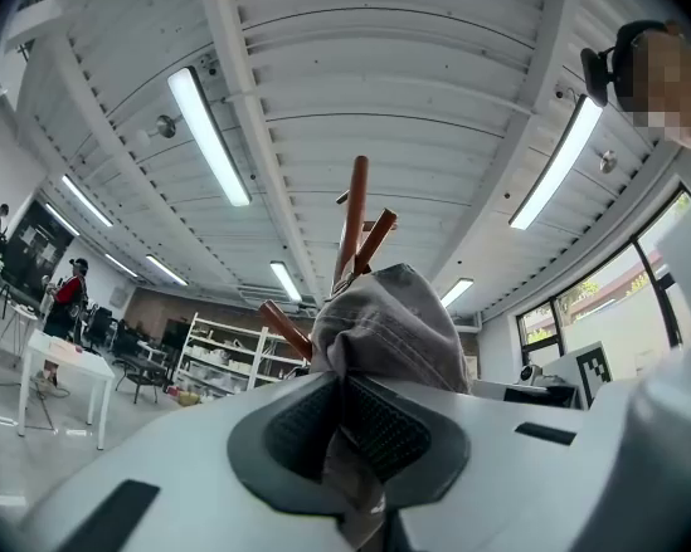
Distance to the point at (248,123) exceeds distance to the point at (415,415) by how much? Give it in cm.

101.6

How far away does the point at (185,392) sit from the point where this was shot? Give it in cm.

282.6

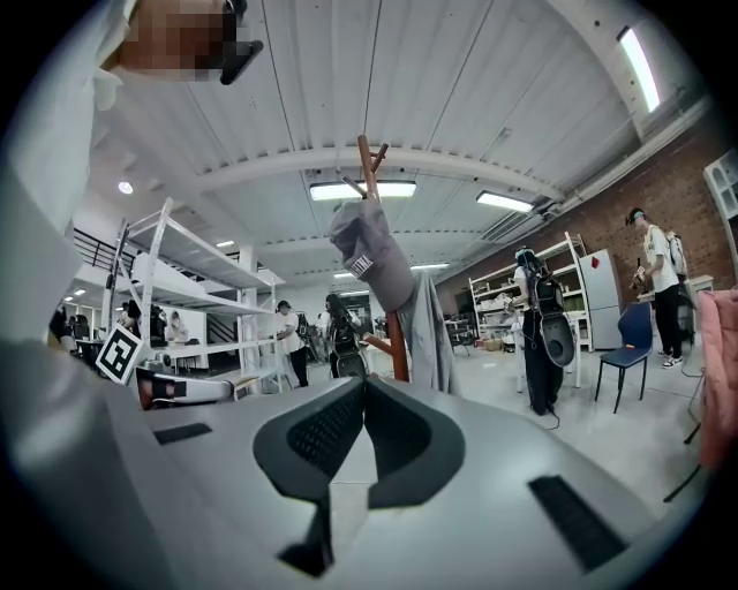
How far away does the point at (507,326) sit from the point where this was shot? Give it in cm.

351.1

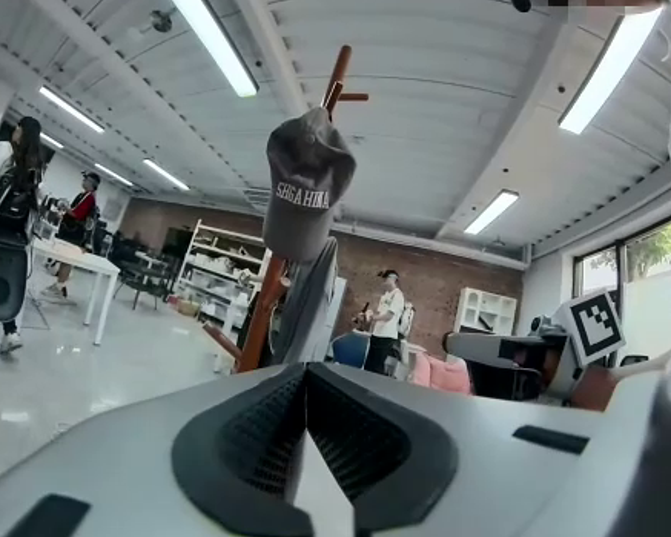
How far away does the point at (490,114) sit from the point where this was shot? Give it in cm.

165.9

